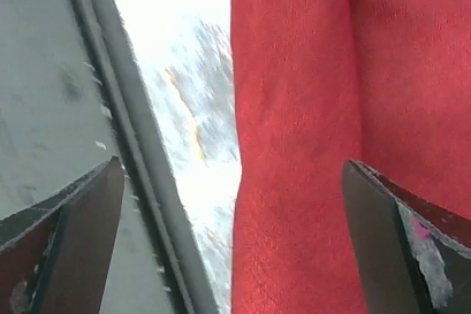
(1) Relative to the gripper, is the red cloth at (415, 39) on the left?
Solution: Nope
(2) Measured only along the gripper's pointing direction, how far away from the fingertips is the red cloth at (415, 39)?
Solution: I'd say 3.1 inches.
